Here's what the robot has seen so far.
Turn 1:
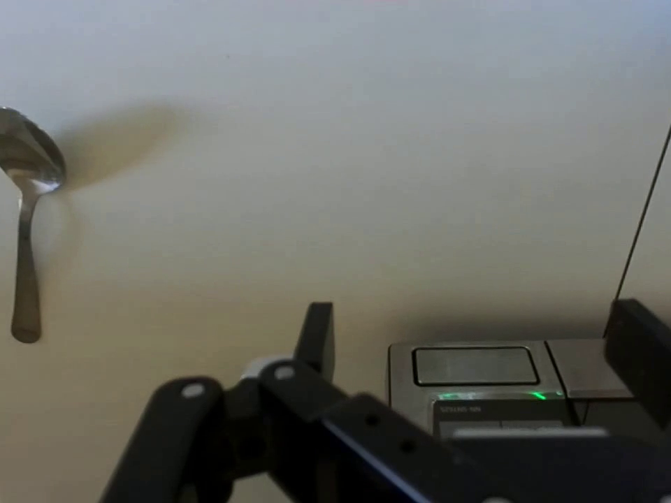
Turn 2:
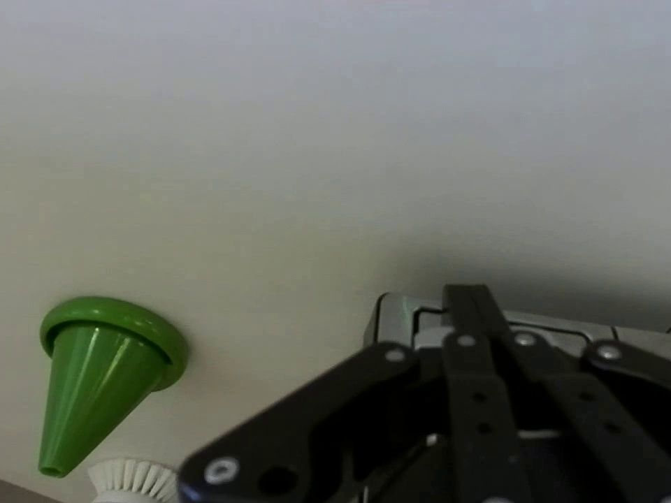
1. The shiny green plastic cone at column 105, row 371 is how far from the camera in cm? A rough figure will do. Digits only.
25
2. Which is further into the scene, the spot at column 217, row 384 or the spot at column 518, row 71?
spot at column 217, row 384
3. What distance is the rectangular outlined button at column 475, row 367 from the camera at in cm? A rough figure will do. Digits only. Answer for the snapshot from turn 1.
27
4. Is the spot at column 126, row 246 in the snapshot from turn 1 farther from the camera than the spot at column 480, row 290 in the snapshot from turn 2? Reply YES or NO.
YES
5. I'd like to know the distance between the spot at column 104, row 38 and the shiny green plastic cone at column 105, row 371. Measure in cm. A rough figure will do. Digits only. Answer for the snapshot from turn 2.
16
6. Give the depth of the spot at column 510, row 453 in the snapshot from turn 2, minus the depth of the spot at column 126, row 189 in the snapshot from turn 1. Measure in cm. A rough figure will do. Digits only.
-20
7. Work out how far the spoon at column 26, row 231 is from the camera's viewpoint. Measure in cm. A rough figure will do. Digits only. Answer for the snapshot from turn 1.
30
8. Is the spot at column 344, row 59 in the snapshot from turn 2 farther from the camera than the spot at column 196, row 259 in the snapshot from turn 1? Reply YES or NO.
NO
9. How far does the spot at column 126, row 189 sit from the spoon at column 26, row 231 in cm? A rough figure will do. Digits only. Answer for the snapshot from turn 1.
7
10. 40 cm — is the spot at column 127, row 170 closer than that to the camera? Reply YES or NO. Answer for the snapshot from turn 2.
YES
